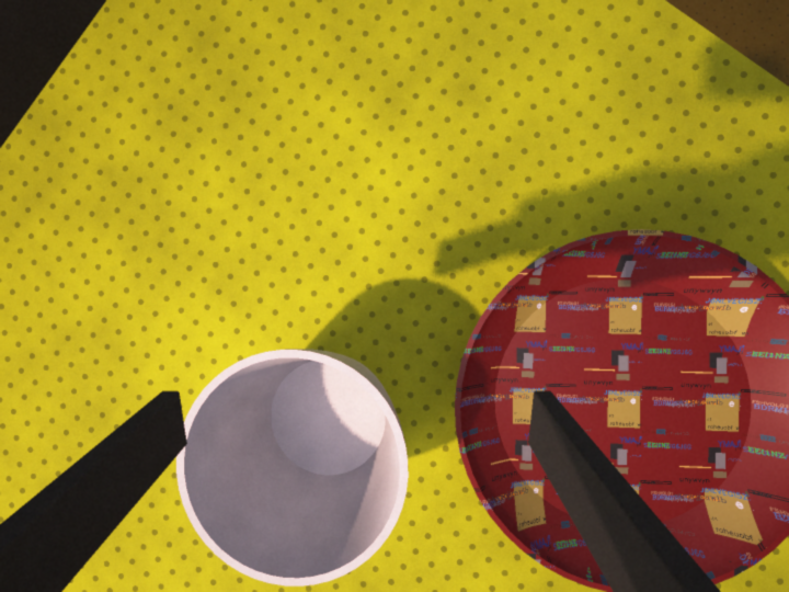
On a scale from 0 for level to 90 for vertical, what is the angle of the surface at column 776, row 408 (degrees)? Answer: 34
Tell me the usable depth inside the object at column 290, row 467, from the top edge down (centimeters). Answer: 6.9
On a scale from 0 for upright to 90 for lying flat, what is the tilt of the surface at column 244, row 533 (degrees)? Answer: 8
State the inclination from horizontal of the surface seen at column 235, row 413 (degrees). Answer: 80
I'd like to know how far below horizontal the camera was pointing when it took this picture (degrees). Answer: 87
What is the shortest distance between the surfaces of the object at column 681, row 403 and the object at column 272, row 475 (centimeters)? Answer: 3.2
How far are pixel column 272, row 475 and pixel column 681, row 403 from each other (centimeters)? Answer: 24.2
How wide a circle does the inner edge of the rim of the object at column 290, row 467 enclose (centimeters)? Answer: 9.7
